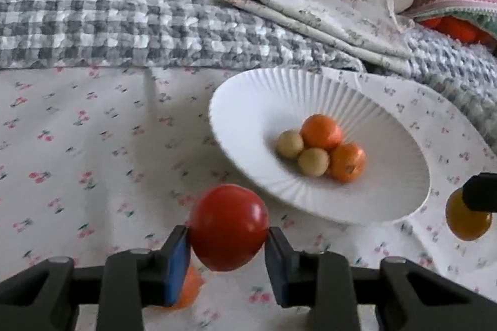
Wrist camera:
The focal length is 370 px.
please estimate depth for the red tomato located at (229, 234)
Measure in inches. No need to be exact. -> 5 inches
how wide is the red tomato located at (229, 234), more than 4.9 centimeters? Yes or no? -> no
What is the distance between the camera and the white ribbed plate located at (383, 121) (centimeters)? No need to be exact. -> 38 centimeters
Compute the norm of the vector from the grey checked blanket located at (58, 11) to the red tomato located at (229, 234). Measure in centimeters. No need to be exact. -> 37 centimeters
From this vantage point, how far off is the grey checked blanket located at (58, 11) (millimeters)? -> 384 millimeters
